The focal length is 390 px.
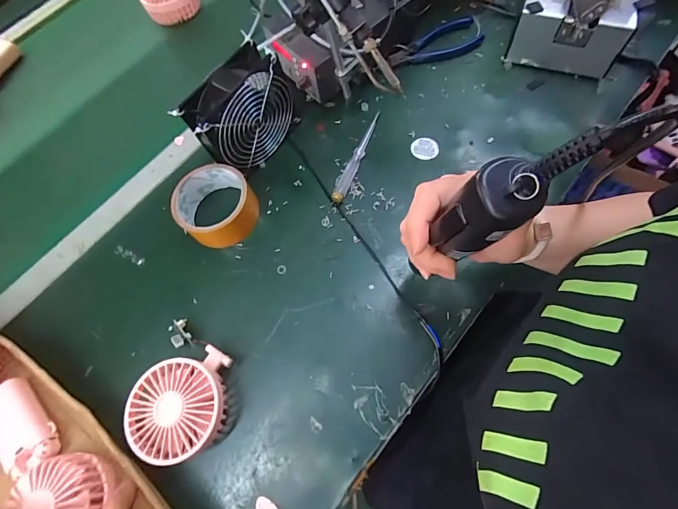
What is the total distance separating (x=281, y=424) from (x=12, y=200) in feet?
1.620

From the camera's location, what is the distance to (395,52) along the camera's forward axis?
0.524m

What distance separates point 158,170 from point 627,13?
23.63 inches

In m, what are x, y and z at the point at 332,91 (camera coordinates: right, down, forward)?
(-0.008, -0.221, 0.513)

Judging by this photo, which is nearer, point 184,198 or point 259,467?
point 259,467

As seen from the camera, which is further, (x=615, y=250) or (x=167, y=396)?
(x=167, y=396)

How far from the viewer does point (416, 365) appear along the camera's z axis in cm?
39.9

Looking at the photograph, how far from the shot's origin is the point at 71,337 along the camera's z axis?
1.459ft

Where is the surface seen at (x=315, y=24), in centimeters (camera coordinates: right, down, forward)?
(-2.4, -22.9, 37.0)

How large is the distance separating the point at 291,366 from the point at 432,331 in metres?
0.151

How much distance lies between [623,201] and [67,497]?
58.2 centimetres

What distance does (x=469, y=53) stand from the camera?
20.71 inches

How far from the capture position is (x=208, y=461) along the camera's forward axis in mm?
397

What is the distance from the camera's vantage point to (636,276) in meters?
0.256

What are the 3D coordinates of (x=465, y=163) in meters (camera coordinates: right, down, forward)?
(0.155, -0.112, 0.469)

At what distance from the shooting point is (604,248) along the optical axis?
0.292m

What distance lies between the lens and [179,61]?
0.618 metres

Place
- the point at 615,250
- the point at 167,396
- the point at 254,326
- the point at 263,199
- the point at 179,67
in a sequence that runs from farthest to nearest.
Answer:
the point at 179,67
the point at 263,199
the point at 254,326
the point at 167,396
the point at 615,250

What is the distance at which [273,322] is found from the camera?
1.420 feet

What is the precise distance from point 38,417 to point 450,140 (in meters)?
0.542

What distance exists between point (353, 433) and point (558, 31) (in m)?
0.505

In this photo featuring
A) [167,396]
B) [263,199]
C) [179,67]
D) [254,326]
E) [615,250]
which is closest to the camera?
[615,250]

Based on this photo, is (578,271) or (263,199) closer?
(578,271)
